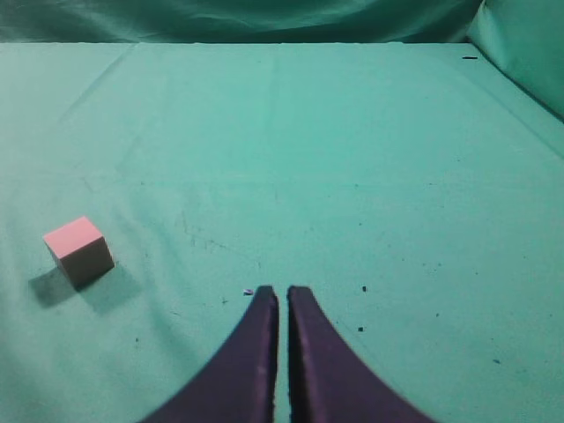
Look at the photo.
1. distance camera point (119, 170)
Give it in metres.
0.417 metres.
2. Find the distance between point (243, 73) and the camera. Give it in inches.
23.3 inches.
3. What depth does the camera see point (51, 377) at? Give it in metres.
0.251 metres.
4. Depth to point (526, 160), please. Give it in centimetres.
40.8 centimetres.
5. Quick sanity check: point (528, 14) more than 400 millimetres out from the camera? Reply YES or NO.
YES.
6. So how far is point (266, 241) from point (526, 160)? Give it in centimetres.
26.0 centimetres.
